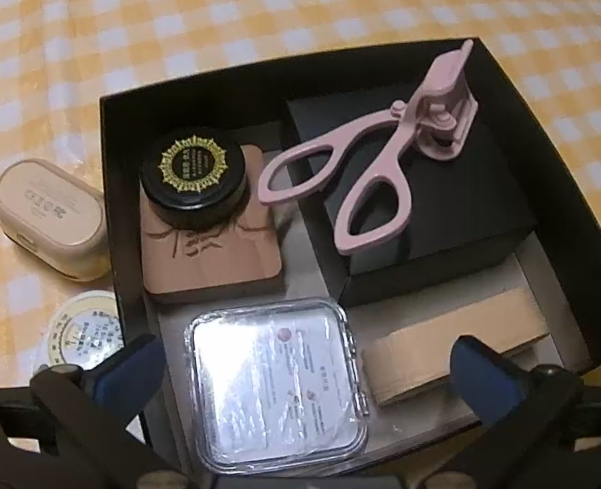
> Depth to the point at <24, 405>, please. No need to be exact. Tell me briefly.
Depth: 85 mm.
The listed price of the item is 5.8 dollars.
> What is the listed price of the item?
The listed price of the item is 5.8 dollars.
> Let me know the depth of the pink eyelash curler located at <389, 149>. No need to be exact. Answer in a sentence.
Its depth is about 203 mm.
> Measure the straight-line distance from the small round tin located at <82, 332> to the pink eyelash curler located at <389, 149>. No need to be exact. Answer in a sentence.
They're about 161 mm apart.
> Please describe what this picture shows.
A robotic gripper is positioned over an open box holding several small items, including a looped tool, a round jar and a clear case, on a checkered tablecloth.
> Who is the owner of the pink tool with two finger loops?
The photo does not show who owns the pink tool.
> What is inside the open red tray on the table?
The open tray is black, not red.
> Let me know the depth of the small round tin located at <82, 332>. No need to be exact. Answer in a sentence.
The depth is 209 mm.
